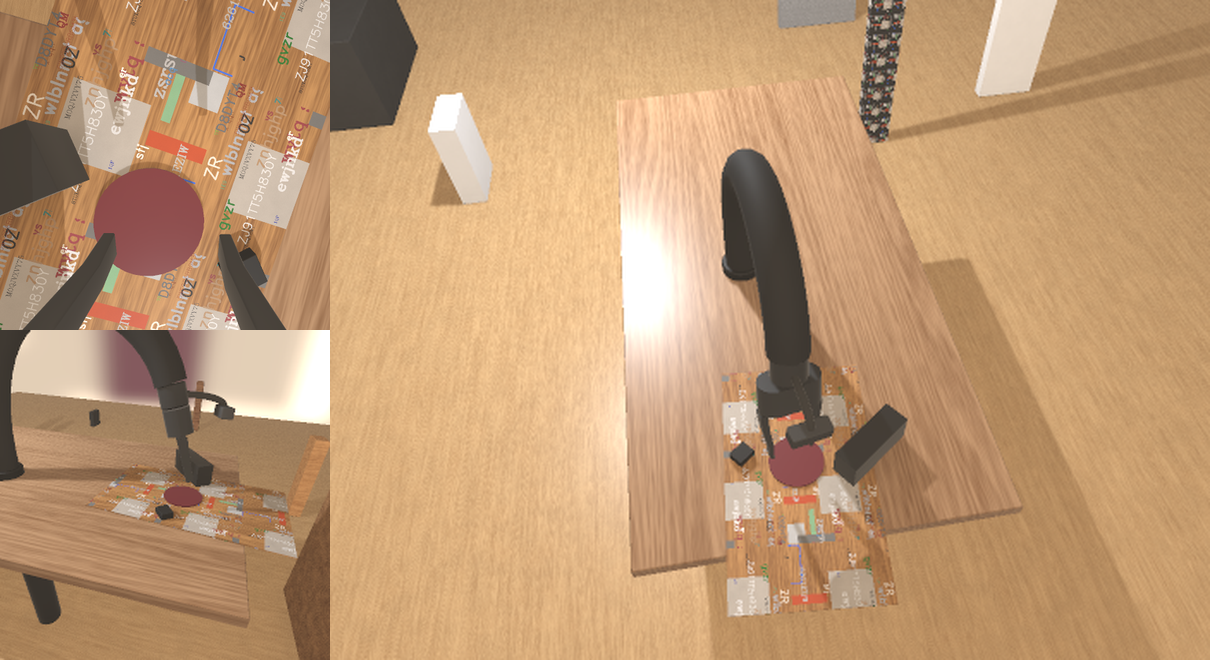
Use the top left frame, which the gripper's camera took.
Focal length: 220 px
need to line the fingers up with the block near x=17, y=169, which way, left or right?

left

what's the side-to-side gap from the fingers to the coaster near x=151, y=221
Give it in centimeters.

2.0 to the left

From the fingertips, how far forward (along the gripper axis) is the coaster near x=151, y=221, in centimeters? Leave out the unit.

5.8

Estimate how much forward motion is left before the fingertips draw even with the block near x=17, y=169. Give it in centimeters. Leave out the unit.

1.0

